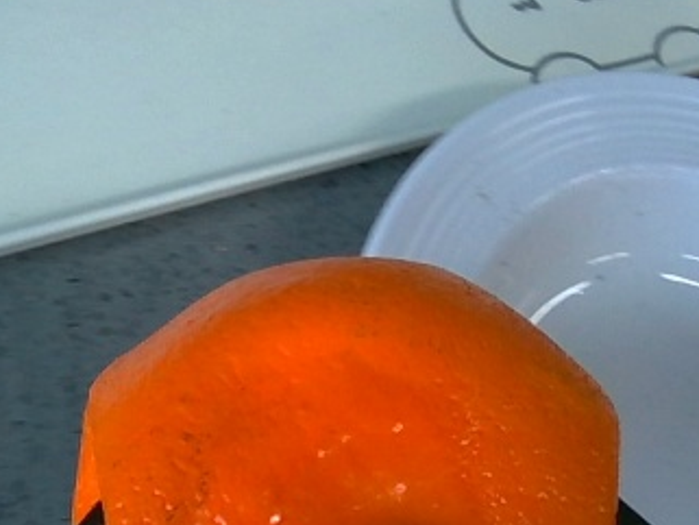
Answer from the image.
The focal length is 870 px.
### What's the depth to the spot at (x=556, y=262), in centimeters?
25.3 centimeters, roughly.

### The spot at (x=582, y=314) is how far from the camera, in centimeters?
25.8 centimeters.

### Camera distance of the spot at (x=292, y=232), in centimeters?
Its depth is about 24.9 centimeters.

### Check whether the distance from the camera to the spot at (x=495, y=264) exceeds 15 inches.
no

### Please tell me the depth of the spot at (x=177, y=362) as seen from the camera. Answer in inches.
Roughly 3.4 inches from the viewpoint.

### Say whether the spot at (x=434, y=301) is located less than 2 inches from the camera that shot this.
no

